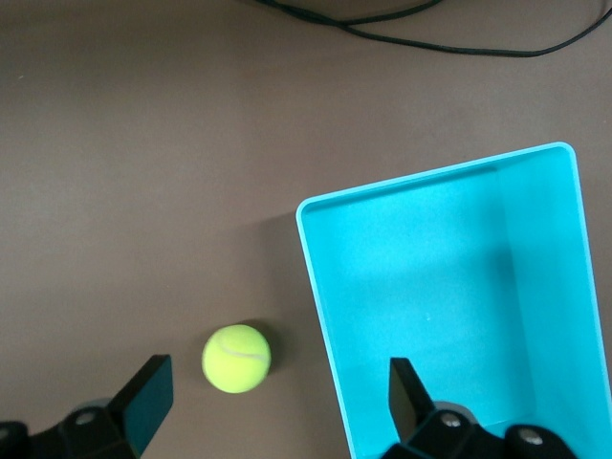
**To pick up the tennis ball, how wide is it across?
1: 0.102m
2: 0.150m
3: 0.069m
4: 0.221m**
3

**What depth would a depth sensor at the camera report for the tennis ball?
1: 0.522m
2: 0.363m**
2

